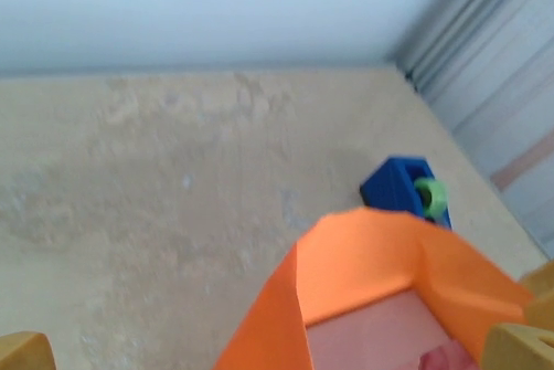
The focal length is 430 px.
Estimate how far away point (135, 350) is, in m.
0.33
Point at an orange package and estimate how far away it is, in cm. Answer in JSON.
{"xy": [365, 259], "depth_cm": 24.4}
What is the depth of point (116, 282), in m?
0.35
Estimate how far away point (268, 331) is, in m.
0.18
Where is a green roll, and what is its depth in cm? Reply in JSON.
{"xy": [432, 189], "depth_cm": 47.2}
